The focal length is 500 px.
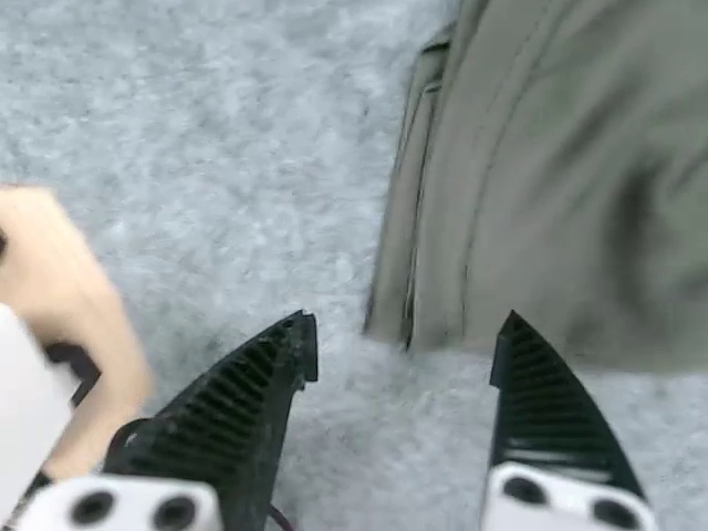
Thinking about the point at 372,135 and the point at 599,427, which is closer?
the point at 599,427

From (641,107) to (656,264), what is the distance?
51 mm

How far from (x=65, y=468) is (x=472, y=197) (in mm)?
185

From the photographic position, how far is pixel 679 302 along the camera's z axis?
0.166m

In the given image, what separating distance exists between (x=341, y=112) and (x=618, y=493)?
0.106m

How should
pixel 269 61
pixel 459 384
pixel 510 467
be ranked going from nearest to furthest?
pixel 510 467
pixel 269 61
pixel 459 384

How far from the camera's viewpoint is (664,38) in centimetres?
13.0

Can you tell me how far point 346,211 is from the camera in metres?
0.149

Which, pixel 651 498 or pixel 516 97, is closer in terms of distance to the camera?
pixel 516 97

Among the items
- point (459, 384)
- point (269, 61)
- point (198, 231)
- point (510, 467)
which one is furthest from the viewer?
point (459, 384)

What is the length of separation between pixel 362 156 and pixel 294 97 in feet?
0.080

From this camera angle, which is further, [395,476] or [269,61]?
[395,476]

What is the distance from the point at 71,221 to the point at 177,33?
64 mm

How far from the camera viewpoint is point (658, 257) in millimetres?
158

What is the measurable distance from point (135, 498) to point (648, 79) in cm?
15.1

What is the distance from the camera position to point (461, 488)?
0.205 meters

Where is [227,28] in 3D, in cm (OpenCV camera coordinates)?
(-3.0, -5.8, 12.7)

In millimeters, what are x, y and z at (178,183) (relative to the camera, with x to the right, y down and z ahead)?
(-49, -22, 145)

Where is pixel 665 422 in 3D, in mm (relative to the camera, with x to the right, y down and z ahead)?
(119, 61, 189)

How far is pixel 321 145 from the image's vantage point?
141 millimetres

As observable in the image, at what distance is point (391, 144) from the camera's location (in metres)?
0.141

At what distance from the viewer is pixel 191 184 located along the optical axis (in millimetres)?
145

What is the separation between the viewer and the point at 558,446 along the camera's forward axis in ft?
0.276
